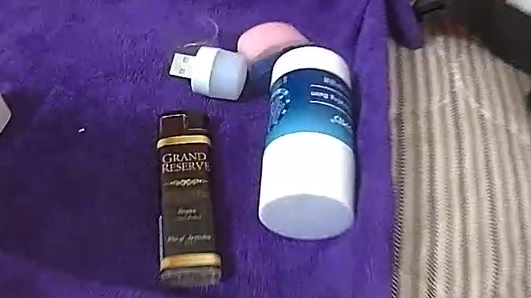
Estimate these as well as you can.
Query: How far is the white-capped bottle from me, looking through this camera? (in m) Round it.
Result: about 0.17 metres
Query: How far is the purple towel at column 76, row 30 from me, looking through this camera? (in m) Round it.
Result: about 0.27 metres
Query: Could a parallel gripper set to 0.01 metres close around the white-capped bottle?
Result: no
